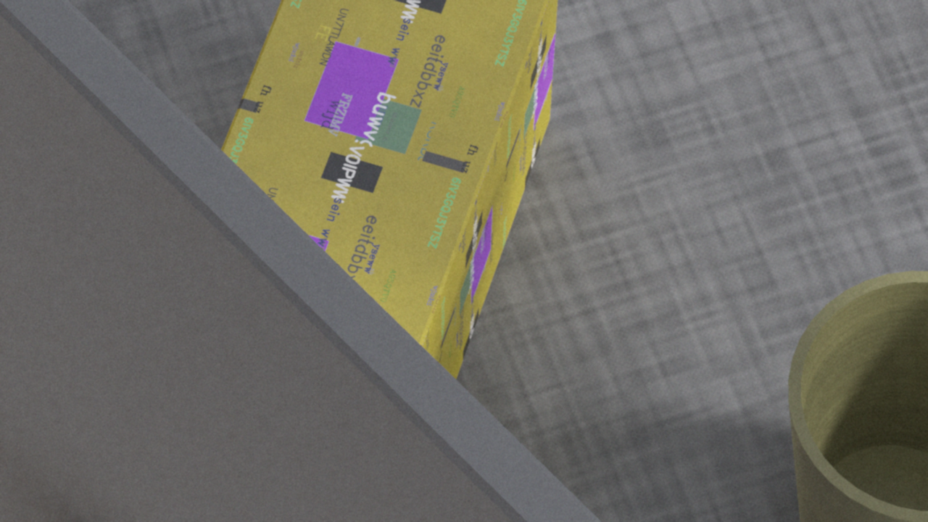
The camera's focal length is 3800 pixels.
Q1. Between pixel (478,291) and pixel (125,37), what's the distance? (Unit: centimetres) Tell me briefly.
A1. The distance of pixel (478,291) from pixel (125,37) is about 13 cm.

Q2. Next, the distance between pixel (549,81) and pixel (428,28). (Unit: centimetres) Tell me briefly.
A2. Straight-line distance, pixel (549,81) to pixel (428,28): 6 cm.

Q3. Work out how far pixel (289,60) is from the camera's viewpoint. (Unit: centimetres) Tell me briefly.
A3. Looking through the camera, pixel (289,60) is about 93 cm away.

